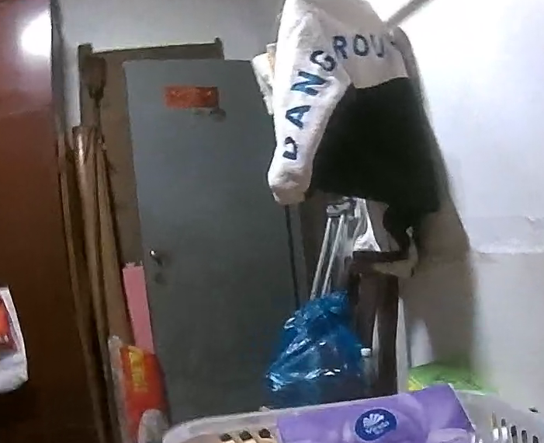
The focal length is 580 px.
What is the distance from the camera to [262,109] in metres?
2.992

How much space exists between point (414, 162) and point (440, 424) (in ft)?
4.195

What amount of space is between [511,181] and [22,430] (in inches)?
85.98

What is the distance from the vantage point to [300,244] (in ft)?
9.883

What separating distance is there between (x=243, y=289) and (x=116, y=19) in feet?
5.513

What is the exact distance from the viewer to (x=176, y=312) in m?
2.783

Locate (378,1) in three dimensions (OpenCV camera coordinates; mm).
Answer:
(332, -725, 1762)

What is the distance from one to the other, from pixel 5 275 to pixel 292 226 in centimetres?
144.5

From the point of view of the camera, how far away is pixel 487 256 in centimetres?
135.1

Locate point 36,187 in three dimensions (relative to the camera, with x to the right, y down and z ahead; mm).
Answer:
(-1014, -183, 2391)

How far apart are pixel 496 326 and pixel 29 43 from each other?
225.1cm

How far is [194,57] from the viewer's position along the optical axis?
10.120ft

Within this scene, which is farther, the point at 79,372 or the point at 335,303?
the point at 79,372

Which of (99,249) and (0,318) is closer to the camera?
(0,318)

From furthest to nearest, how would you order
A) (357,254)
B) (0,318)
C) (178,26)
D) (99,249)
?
(178,26), (99,249), (0,318), (357,254)

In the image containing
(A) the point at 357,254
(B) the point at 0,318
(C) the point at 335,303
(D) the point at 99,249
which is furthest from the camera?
(D) the point at 99,249

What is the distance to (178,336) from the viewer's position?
2.772 metres

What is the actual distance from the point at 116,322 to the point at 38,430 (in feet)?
2.120

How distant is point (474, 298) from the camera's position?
1.414 m

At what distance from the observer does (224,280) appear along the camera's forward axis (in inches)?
113.06

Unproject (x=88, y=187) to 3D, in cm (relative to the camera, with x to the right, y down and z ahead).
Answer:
(-89.8, -19.2, 278.4)

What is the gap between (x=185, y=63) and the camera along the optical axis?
9.508 ft
